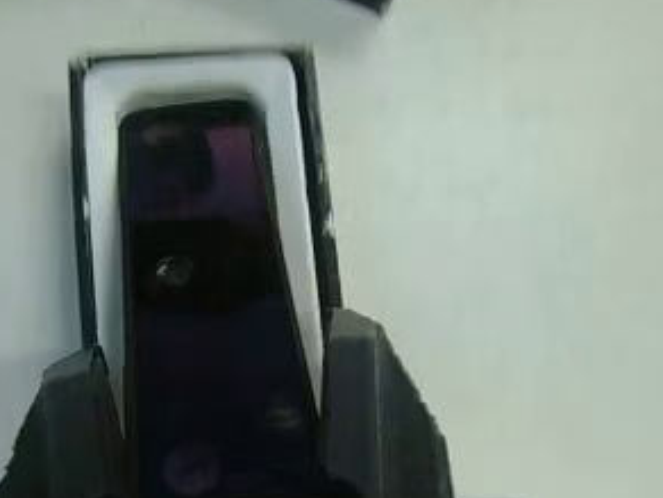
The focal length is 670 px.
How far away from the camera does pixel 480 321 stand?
161 millimetres

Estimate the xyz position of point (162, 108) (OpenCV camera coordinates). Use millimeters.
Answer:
(-32, -27, 133)

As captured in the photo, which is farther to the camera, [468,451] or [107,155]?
[468,451]

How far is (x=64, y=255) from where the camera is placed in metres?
0.15

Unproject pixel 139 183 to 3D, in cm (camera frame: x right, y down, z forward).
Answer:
(-3.5, -1.2, 12.3)

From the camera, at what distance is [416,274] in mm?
162

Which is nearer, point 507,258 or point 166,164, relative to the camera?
point 166,164

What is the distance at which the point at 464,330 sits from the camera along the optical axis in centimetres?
16.0

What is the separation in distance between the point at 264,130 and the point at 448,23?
75mm

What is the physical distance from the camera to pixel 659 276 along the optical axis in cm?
17.5

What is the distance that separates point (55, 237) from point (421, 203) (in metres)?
0.09

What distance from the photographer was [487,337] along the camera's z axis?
0.527 feet

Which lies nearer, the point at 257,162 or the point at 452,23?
the point at 257,162

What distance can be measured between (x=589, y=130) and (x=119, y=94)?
11.7 cm

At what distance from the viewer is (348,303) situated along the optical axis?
0.512 feet

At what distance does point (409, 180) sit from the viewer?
170 millimetres

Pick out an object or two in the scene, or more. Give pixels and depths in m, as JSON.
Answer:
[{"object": "box", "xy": [98, 196], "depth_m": 0.124}]

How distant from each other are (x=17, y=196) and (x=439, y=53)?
10.8 centimetres
